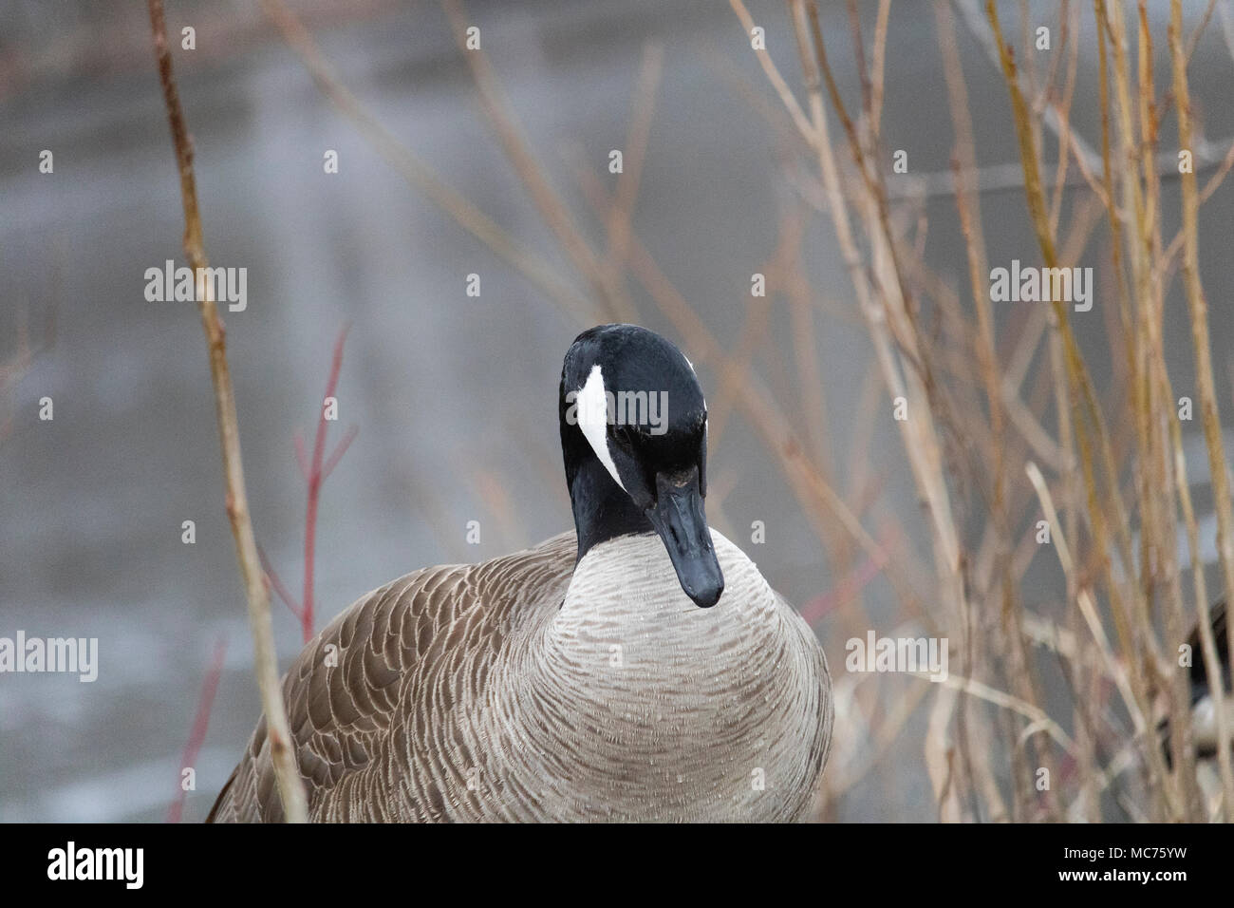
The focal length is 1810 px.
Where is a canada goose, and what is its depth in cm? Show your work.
Pixel: (570, 652)
Edge pixels: (210, 820), (748, 562)
Size in pixels = sqrt((748 - 210)^2 + (820 - 562)^2) = 597 px
Real size: about 28.0 cm
Depth = focal length * real size / size in pixels = 1810 * 28.0 / 597 = 84.9 cm
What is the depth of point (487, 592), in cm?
95.2
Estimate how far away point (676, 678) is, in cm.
83.7
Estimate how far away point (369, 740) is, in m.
0.935
